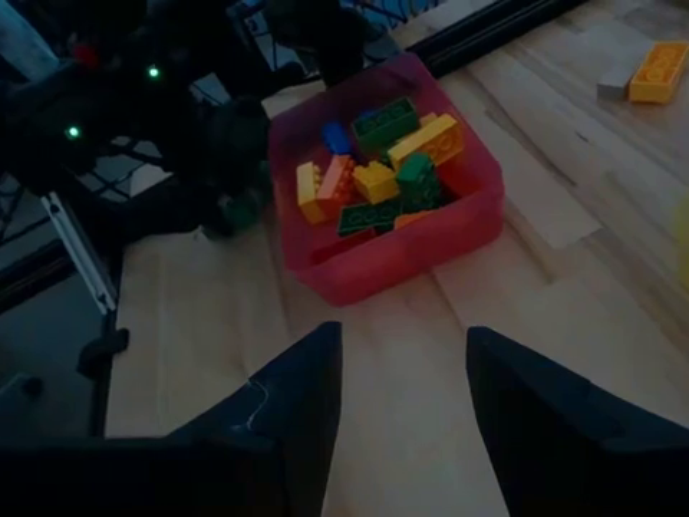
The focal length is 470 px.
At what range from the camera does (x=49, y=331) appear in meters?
2.162

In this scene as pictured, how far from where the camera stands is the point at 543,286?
0.347m

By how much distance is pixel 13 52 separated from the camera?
348.8cm

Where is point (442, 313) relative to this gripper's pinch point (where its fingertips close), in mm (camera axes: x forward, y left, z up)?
(260, -63, -25)

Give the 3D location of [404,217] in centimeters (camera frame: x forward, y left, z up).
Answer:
(40.5, -5.2, 3.5)

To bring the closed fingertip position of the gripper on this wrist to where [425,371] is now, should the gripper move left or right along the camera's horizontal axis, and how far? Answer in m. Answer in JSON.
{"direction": "right", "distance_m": 0.045}

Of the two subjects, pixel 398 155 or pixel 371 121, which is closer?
pixel 398 155

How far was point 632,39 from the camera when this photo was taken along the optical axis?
0.477 m

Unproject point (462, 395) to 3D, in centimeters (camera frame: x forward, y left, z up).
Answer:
(32.1, -8.3, -9.5)

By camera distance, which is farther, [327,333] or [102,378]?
[102,378]

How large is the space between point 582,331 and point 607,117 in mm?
229

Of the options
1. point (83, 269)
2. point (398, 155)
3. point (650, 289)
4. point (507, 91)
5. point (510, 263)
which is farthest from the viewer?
point (83, 269)

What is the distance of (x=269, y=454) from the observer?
0.054 meters

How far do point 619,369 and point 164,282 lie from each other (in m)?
0.458

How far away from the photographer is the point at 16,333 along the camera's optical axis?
7.376 ft

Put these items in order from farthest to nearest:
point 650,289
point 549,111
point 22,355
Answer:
point 22,355
point 549,111
point 650,289

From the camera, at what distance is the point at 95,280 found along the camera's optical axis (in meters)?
0.549

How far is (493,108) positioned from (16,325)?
254.3 cm

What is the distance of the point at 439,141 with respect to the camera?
1.327 feet

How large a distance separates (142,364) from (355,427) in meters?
0.246

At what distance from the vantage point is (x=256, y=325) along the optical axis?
1.448 ft

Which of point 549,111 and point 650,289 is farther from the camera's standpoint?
point 549,111

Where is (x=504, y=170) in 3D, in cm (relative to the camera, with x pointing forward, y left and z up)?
(43.5, -15.2, 8.3)

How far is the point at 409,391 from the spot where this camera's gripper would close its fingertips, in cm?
24.6

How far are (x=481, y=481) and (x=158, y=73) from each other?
1.336 feet

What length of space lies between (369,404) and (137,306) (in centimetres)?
31.8

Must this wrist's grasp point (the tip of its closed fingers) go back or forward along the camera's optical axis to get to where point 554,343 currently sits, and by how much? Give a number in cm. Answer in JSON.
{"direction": "forward", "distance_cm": 20.8}
